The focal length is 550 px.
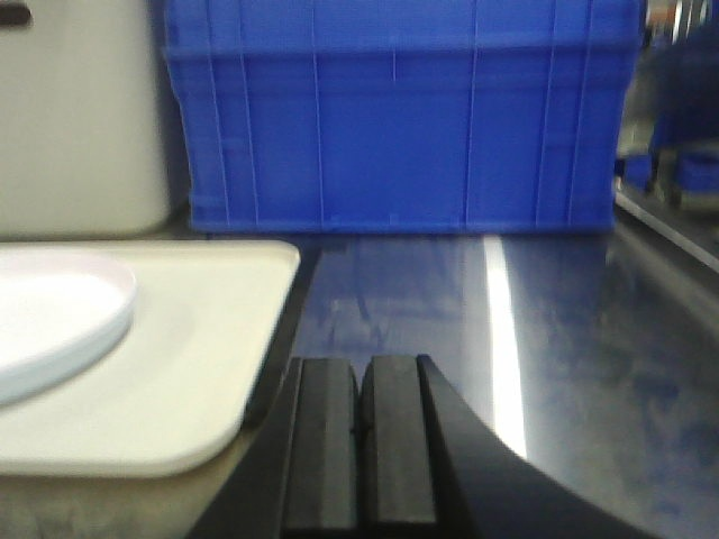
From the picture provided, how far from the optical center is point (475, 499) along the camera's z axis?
0.066 metres

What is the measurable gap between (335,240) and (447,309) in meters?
0.165

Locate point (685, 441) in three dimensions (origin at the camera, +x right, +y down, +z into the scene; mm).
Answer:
(149, 87, 254)

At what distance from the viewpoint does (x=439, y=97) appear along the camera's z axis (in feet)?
1.598

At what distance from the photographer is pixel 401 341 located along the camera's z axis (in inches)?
13.36

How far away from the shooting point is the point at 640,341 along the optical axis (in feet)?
1.102

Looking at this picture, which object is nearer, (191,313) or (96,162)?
(191,313)

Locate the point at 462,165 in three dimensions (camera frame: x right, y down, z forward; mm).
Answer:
(95, -78, 505)

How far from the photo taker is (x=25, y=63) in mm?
483

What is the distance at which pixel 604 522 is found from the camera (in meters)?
0.064

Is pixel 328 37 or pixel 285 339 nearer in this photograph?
pixel 285 339

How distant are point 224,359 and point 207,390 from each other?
0.029 m

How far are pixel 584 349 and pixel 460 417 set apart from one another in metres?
0.267

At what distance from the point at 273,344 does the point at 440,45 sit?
29.2 centimetres

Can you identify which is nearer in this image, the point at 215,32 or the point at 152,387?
the point at 152,387

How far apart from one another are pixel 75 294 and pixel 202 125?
200mm

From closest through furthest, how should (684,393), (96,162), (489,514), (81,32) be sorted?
(489,514), (684,393), (81,32), (96,162)

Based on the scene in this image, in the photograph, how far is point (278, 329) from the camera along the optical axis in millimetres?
355

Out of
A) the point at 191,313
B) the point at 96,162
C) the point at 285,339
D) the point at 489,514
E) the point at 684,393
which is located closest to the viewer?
the point at 489,514

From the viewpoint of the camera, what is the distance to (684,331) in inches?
13.63

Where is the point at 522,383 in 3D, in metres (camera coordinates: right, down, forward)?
(0.088, 0.071, 0.298)

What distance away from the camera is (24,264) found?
1.366ft

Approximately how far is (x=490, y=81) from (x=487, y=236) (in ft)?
0.448
